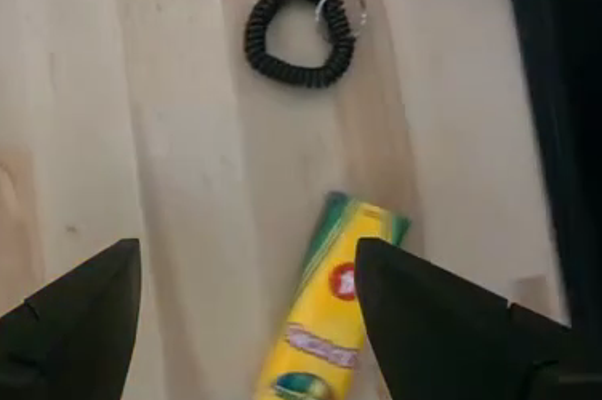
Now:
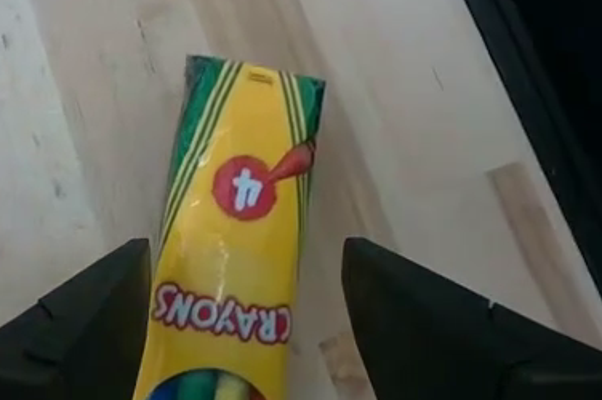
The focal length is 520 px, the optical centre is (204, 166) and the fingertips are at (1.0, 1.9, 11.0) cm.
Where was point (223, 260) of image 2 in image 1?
[327, 319]
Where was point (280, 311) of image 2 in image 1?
[353, 352]
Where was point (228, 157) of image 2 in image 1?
[341, 262]
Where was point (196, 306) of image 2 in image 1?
[308, 340]
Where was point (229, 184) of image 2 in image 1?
[339, 277]
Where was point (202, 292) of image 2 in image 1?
[313, 333]
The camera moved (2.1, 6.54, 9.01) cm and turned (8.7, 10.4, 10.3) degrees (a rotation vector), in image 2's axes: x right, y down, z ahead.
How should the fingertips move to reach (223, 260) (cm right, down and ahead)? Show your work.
Match in image 1: (327, 319)
Lens distortion: small
Without the rotation = (327, 319) rotated by (-8.7, -10.4, -10.3) degrees = (268, 386)
Disparity in y = 386 - 260 = 126 px
Pixels from centre = 386 - 166 = 220 px
Depth = (focal length · move down - pixels from centre · move ahead) / disparity = (520 · 6.54 - 220 · 9.01) / 126 = (3400.8 - 1982.2) / 126 = 1418.6 / 126 = 11.3 cm
Right of the camera = (x - centre x) · depth / focal length = (223 - 204) · 11.3 / 520 = 0.4 cm
Down from the camera = (y - centre y) · depth / focal length = (260 - 166) · 11.3 / 520 = 2.0 cm
From the fingertips = (right, down, depth) - fingertips = (0.4, 2.0, 11.3) - (1.0, 1.9, 11.0) = (-0.6, 0.1, 0.3) cm
Between the fingers? yes
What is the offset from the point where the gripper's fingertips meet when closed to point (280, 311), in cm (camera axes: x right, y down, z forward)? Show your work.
Match in image 1: (353, 352)
Lens distortion: small
Without the rotation = (353, 352) rotated by (-8.7, -10.4, -10.3) degrees = (300, 414)
Disparity in y = 414 - 311 = 103 px
Pixels from centre = 414 - 166 = 248 px
Depth = (focal length · move down - pixels from centre · move ahead) / disparity = (520 · 6.54 - 248 · 9.01) / 103 = (3400.8 - 2234.48) / 103 = 1166.32 / 103 = 11.3 cm
Right of the camera = (x - centre x) · depth / focal length = (280 - 204) · 11.3 / 520 = 1.7 cm
Down from the camera = (y - centre y) · depth / focal length = (311 - 166) · 11.3 / 520 = 3.2 cm
From the fingertips = (right, down, depth) - fingertips = (1.7, 3.2, 11.3) - (1.0, 1.9, 11.0) = (0.7, 1.3, 0.3) cm
Between the fingers? maybe
